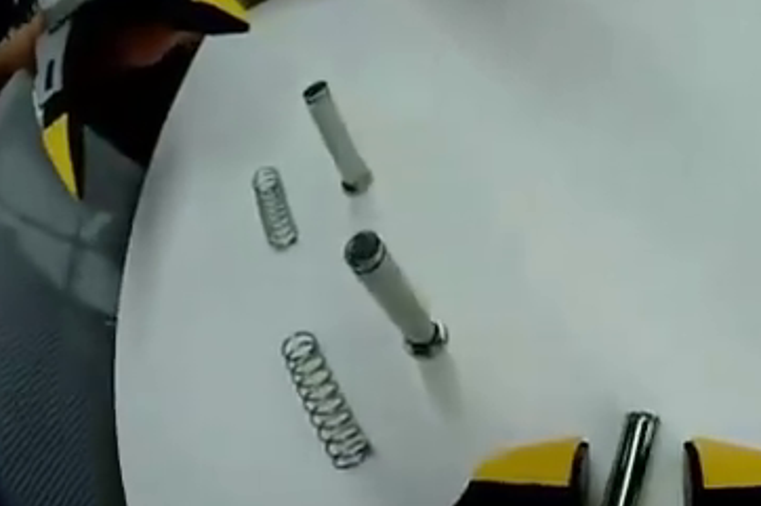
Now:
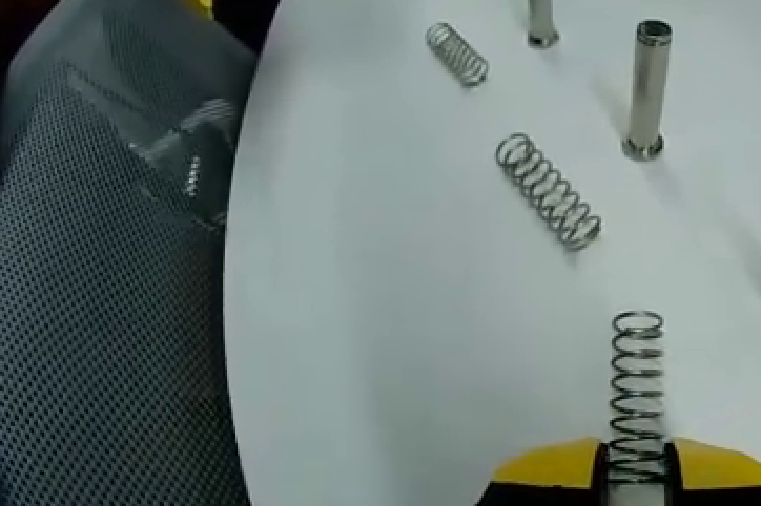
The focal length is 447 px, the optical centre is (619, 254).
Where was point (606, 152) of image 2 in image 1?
[388, 353]
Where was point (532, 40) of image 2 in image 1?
[346, 187]
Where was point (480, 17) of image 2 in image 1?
[314, 149]
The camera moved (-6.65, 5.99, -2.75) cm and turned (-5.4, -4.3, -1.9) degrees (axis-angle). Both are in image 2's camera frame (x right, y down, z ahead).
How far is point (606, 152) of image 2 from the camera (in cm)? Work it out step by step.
Match in image 1: (388, 353)
Lens distortion: too large to triangulate
Depth by eye ≈ 17.6 cm
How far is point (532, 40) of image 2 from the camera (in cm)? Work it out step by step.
Match in image 1: (346, 187)
Lens distortion: too large to triangulate
Depth by eye ≈ 21.3 cm
